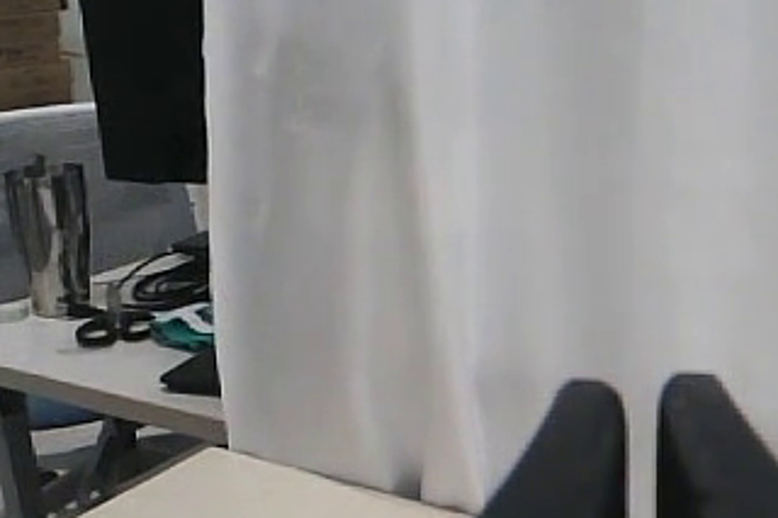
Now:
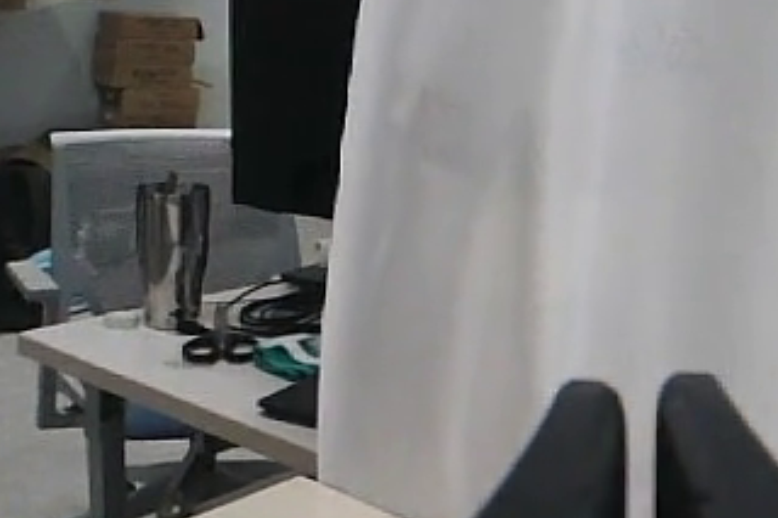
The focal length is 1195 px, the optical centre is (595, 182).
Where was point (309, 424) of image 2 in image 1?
[214, 394]
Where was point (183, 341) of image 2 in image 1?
[76, 326]
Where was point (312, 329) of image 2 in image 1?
[207, 298]
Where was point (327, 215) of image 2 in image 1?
[204, 181]
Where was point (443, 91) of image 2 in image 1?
[302, 42]
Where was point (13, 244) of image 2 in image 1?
out of view
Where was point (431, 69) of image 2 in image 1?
[287, 21]
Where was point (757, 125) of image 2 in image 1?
[621, 43]
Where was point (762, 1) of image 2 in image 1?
out of view
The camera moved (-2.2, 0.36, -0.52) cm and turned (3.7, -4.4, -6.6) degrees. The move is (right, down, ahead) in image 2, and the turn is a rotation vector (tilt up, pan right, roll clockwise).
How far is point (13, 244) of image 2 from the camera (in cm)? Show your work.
In image 1: out of view, so can't triangulate
Estimated depth ≈ 443.5 cm
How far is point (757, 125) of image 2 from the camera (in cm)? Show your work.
In image 1: (621, 43)
Lens distortion: small
With the camera's turn undone = (621, 43) rotated by (-3.7, 4.4, 6.6) degrees = (724, 129)
Disparity in x = 724 − 757 = -33 px
Pixels from centre = 724 − 595 = 129 px
Depth = (focal length × move right − pixels from centre × move ahead) ÷ disparity = (1195 × (-2.2) − 129 × (-0.52)) ÷ (-33) = (-2629 − (-67.08)) ÷ (-33) = -2561.92 ÷ (-33) = 77.6 cm
